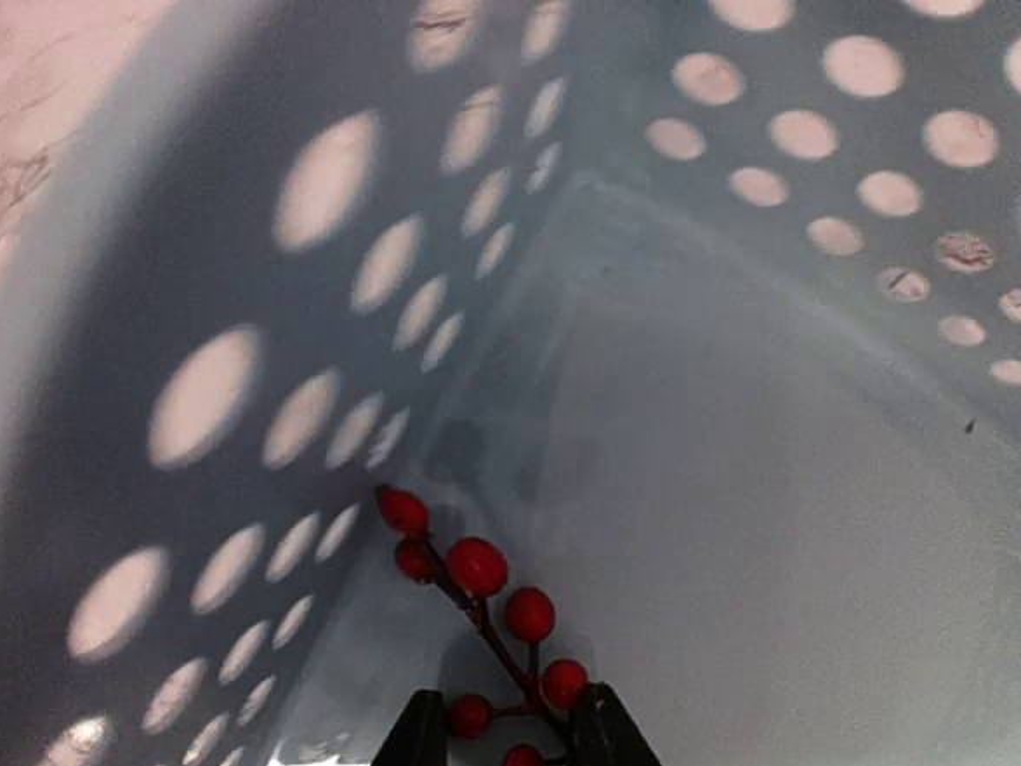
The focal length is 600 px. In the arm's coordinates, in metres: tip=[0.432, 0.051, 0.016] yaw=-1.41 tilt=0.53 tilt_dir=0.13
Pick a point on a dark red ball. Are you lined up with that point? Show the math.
Dark red ball: at (530, 612)
Where the gripper would land: (512, 715)
Error right in the image ~ 0.003 m
Error up in the image ~ 0.020 m
Image right, in the arm's axes = (cos(yaw), sin(yaw)) = (cos(-1.41), sin(-1.41)) = (0.160, -0.987)
Image up, in the arm's axes = (-sin(yaw), cos(yaw)) = (0.987, 0.160)
Move = error right * image right + error up * image up = 0.003 * (0.160, -0.987) + 0.020 * (0.987, 0.160) = (0.020, 0.000) m
Target = tip + move = (0.432, 0.051) + (0.020, 0.000) = (0.452, 0.051) m
Distance to move = sqrt(0.020**2 + 0.000**2) = 0.02000 m
Lined up (within 0.02 m)? 0.02000 >= 0.02, so no
